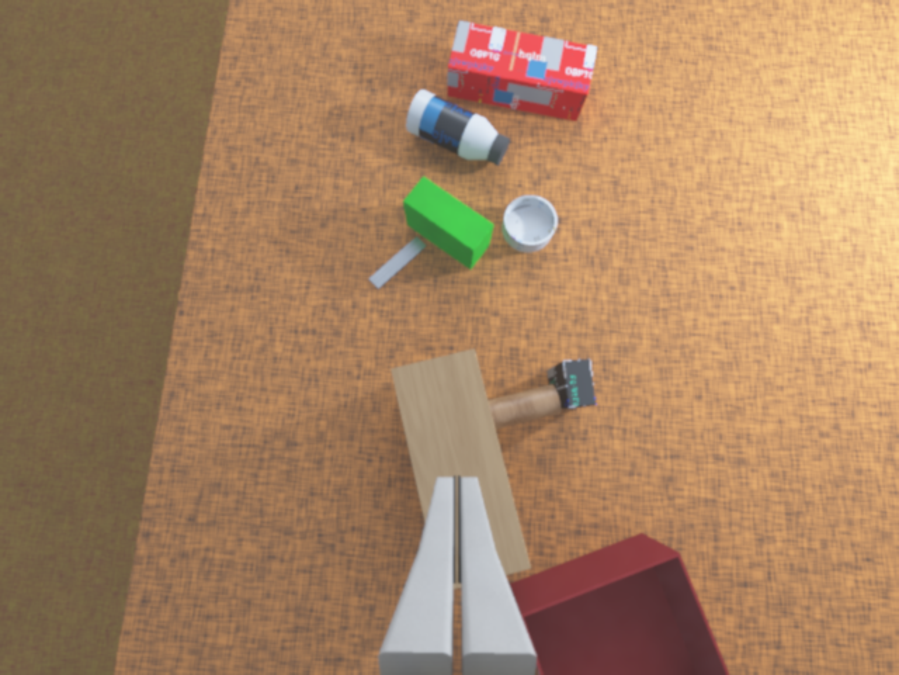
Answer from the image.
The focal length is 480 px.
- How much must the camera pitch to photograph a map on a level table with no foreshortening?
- 11 deg
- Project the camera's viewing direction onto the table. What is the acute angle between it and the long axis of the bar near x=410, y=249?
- 44 deg
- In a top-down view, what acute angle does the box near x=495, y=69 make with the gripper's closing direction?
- 12 deg
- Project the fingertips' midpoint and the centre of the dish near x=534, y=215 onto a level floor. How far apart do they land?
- 0.25 metres
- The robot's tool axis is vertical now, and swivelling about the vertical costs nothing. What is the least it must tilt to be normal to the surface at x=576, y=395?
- 1 deg
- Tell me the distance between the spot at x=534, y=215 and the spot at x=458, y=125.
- 0.12 metres
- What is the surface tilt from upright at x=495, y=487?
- 90 deg
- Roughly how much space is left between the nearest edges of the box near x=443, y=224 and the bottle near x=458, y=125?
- 0.06 metres
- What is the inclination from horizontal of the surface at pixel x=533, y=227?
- 0 deg
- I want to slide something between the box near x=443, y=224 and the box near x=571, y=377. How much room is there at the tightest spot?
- 0.13 metres
